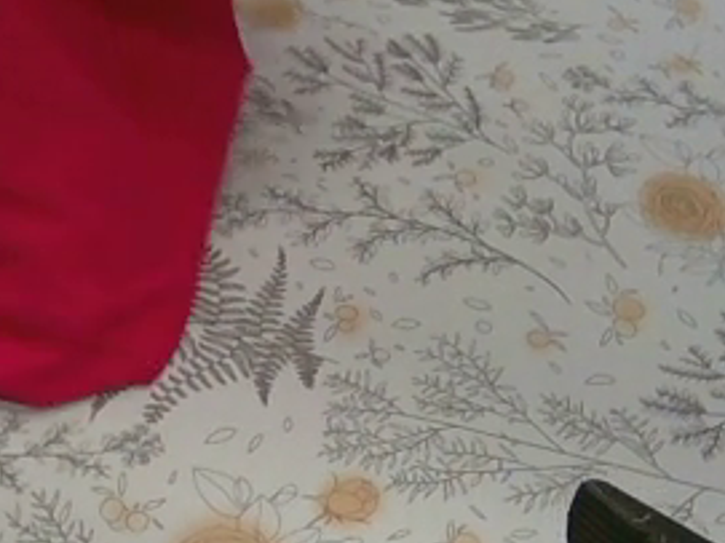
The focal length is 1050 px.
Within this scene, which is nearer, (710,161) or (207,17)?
(207,17)

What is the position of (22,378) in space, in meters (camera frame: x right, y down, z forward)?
(-0.131, 0.041, 0.395)

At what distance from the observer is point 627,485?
395mm

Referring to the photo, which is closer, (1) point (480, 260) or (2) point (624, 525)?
(2) point (624, 525)

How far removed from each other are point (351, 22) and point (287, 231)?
0.139 m

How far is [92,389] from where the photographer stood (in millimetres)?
399

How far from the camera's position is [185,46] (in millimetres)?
440

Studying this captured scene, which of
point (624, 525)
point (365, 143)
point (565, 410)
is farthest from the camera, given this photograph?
point (365, 143)

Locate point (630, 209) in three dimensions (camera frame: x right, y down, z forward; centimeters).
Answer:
(11.7, -2.6, 48.0)

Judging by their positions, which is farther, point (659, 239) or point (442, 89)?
point (442, 89)

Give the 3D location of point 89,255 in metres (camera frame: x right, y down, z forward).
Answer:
(-0.110, -0.006, 0.420)

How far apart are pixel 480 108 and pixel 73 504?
0.266m

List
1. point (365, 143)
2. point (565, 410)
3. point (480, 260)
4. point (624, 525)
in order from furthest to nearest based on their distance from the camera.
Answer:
1. point (365, 143)
2. point (480, 260)
3. point (565, 410)
4. point (624, 525)

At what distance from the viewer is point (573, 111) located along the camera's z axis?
51.5cm

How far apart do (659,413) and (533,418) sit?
0.163ft

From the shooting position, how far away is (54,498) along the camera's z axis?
37.3 cm

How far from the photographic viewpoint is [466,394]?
1.360 ft

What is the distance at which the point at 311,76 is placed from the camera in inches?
20.37

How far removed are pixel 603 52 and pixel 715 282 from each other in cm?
14.4

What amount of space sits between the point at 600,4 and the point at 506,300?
201 mm

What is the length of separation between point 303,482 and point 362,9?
0.268 meters

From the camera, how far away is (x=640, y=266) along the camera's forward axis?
0.460m

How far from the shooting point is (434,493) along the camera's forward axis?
387 millimetres
